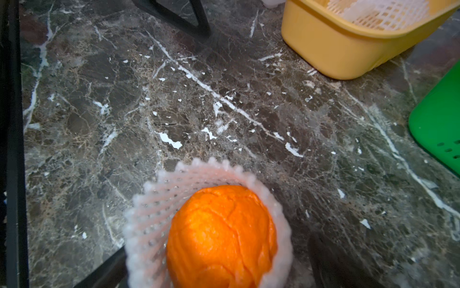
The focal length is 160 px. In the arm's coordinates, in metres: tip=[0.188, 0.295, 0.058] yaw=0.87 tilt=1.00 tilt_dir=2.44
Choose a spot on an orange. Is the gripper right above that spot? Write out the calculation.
Orange: at (221, 237)
Where the gripper would land: (228, 240)
Offset right in the picture ≈ -0.004 m
Offset up in the picture ≈ 0.000 m
Picture right, in the arm's axes = (cos(yaw), sin(yaw)) = (cos(0.87), sin(0.87)) = (0.645, 0.764)
Picture up, in the arm's axes = (-sin(yaw), cos(yaw)) = (-0.764, 0.645)
Move = offset right * picture right + offset up * picture up = -0.004 * (0.645, 0.764) + 0.000 * (-0.764, 0.645) = (-0.003, -0.003) m
Target = tip + move = (0.188, 0.295) + (-0.003, -0.003) = (0.185, 0.292) m
Distance to move = sqrt((-0.003)^2 + (-0.003)^2) = 0.004 m
Lined up (within 0.02 m)? 0.004 < 0.02, so yes
